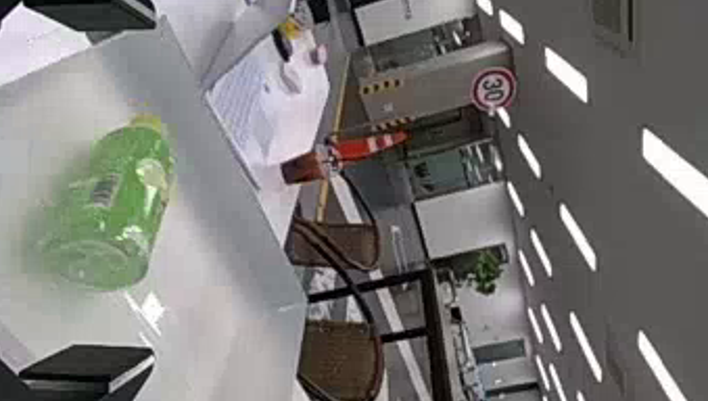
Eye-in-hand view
Can you tell how far the point at [510, 13] is from the camera, in cm? No need to be exact. Number only. 643
Need the farther of the point at [635, 226] and the point at [567, 211] from the camera. point at [567, 211]
Checking: how far is the point at [673, 111] from my camera right now, in cm? No need to be exact. Number only. 306
Measure how far the point at [510, 13] and the point at [92, 111] are from each other. Report lengths in cm. No need to be exact. Number only. 707
The point at [92, 111] vs the point at [184, 245]: is the first one nearer the camera? True or false? True
